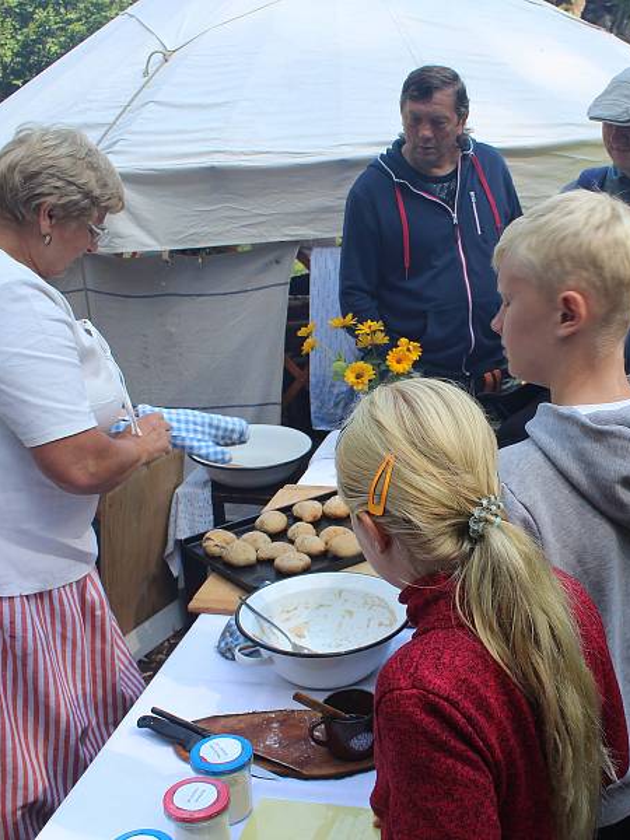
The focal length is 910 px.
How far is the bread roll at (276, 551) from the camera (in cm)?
261.3
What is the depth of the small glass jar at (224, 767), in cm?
156.4
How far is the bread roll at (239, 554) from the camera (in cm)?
258.2
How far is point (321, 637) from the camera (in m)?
2.121
